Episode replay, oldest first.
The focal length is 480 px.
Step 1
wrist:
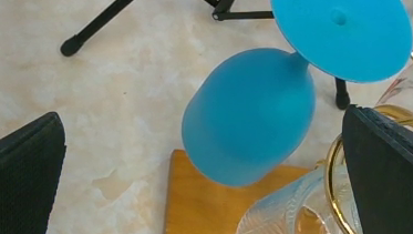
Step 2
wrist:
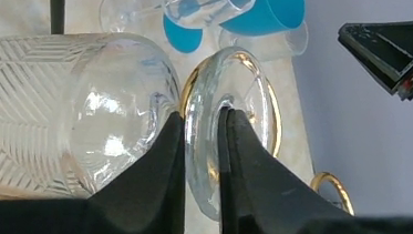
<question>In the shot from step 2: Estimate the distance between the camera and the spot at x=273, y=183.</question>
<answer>Maybe 91 mm.</answer>
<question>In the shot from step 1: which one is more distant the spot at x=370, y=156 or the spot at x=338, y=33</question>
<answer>It's the spot at x=338, y=33.</answer>
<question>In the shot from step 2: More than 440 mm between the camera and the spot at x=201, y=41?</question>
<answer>Yep.</answer>
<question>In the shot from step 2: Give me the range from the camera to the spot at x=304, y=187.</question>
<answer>About 90 mm.</answer>
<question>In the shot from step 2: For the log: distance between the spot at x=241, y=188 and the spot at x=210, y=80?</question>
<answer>Estimated: 74 mm.</answer>
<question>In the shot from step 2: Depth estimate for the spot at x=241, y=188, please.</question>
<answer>It's roughly 88 mm from the lens.</answer>
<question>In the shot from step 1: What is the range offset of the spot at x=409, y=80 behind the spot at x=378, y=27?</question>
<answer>39 mm, approximately.</answer>
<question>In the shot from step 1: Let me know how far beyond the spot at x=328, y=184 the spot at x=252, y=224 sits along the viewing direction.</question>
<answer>It's 52 mm farther away.</answer>
